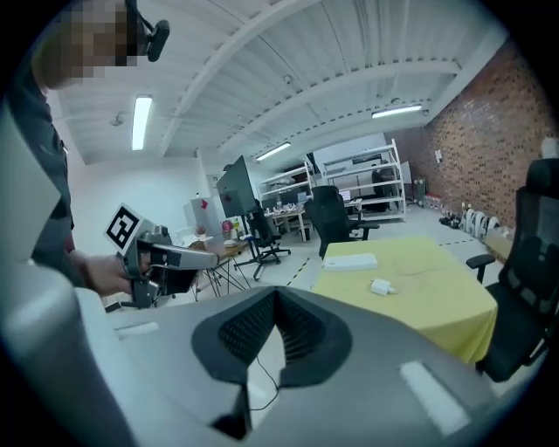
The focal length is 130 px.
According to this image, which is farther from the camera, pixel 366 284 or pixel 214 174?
pixel 214 174

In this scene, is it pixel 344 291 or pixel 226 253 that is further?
pixel 226 253

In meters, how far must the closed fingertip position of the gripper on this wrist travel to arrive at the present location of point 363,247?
0.730

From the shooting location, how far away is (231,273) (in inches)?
87.74

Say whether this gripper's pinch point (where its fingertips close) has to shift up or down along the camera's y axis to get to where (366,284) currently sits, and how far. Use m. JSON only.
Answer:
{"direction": "down", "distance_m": 0.168}

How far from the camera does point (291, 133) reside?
132.42 inches

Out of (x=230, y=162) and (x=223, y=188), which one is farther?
(x=230, y=162)

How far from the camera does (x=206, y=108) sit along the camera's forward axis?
1648 mm

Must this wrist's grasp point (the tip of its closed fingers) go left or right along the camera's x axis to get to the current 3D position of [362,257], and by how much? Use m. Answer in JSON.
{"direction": "right", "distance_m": 0.379}

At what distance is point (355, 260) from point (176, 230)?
10.349 feet

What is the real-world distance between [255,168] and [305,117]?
8.450 ft

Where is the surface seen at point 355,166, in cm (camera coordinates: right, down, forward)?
(287.2, -208.0, 432.5)

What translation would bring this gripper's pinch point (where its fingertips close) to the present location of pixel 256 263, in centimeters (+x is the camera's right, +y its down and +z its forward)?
(-42.3, 76.3, 241.0)

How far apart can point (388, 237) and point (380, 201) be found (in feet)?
3.425

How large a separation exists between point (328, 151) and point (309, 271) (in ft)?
19.610

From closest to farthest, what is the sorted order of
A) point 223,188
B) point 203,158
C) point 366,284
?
point 366,284 → point 223,188 → point 203,158

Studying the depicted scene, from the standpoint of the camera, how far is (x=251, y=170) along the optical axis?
448.9cm

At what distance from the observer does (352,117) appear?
260.6 cm

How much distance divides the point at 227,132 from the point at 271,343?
147.50 inches

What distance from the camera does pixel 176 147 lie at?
94.51 inches

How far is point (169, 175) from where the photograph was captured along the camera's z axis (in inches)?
92.13

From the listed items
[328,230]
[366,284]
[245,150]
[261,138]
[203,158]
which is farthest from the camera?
[245,150]

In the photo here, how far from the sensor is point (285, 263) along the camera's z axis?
2264 millimetres

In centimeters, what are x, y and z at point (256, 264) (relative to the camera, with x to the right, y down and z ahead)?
(-41.8, 82.7, 244.2)

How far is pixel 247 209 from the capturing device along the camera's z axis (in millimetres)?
1729

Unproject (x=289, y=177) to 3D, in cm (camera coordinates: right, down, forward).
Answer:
(46.7, -182.7, 528.5)

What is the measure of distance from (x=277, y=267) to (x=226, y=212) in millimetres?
1366
